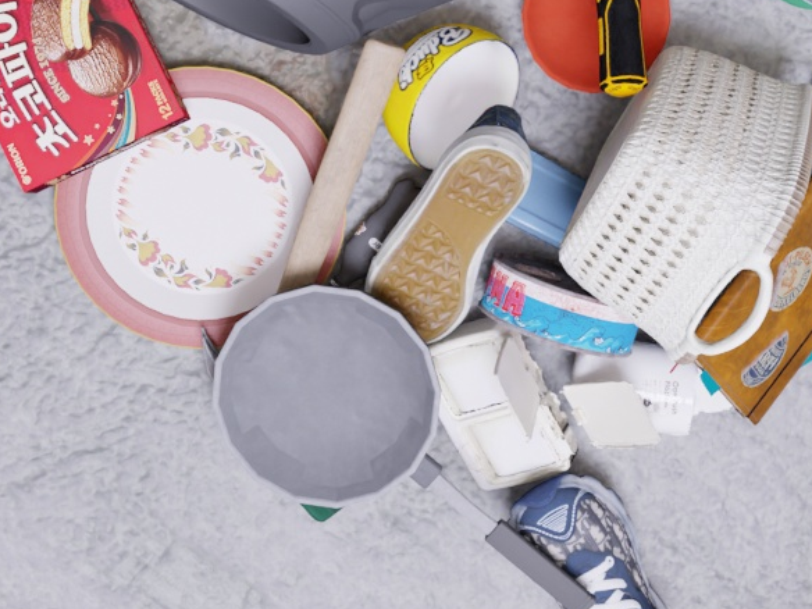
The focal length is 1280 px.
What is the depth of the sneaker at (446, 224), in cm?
100.4
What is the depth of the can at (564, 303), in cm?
102.9
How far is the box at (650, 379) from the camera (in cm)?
109.0
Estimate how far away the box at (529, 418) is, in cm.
102.8
